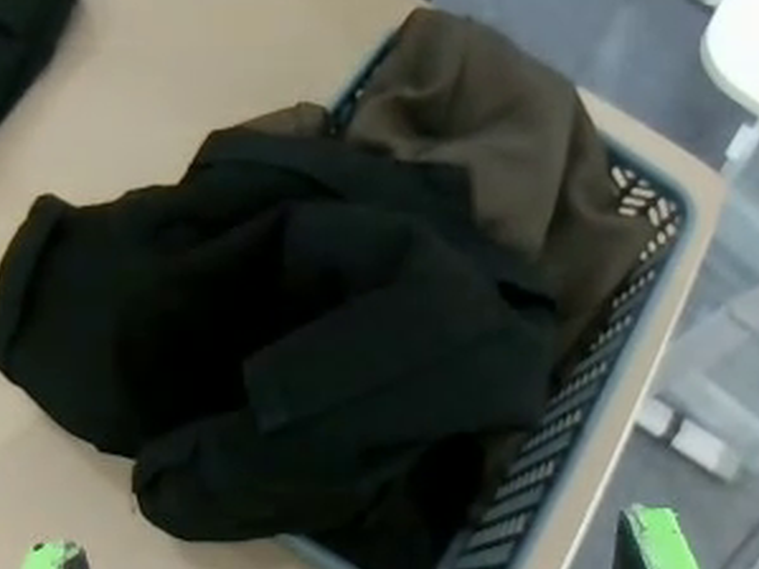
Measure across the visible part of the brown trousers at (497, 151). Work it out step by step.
True size ≈ 19.2 cm
Edges: (390, 42), (624, 279)
Apparent size = √((624 − 390)² + (279 − 42)²) = 333 px
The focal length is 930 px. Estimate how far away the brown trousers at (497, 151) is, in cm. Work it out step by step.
Depth = focal length × true size ÷ apparent size = 930 × 19.2 ÷ 333 = 53.6 cm
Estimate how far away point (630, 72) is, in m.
1.88
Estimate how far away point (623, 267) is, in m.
0.52
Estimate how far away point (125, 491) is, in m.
0.55
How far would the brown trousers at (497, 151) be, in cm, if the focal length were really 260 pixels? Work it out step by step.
Depth = focal length × true size ÷ apparent size = 260 × 19.2 ÷ 333 = 15.0 cm
